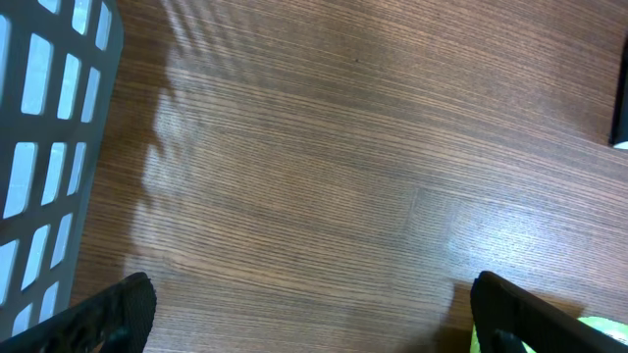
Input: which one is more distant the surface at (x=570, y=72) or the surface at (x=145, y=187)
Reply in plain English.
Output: Farther: the surface at (x=570, y=72)
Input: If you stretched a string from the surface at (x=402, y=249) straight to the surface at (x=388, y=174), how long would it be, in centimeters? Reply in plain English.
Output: Looks like 6.0 cm.
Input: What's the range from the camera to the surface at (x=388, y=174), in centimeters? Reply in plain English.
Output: 23.7 cm from the camera.
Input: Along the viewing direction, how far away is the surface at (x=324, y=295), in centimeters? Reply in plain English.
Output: About 23.7 cm.
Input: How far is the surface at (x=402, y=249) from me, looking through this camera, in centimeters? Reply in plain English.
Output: The depth is 24.4 cm.
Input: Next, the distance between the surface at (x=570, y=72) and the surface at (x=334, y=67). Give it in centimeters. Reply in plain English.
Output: Close to 19.5 cm.
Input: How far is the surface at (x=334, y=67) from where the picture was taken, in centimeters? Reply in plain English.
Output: Its depth is about 22.5 cm.
